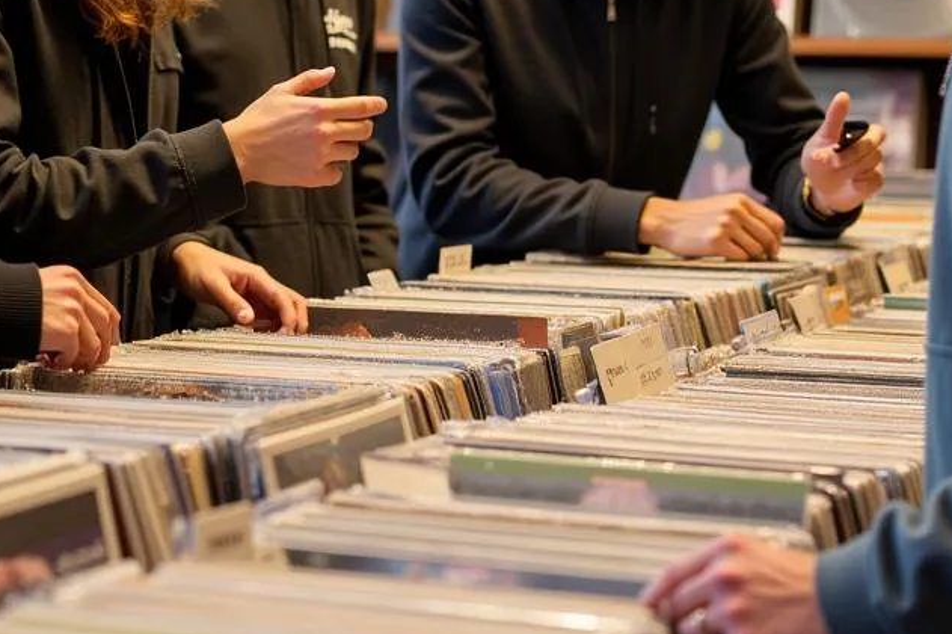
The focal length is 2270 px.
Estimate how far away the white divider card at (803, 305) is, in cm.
265.6
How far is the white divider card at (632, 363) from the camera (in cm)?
210.3
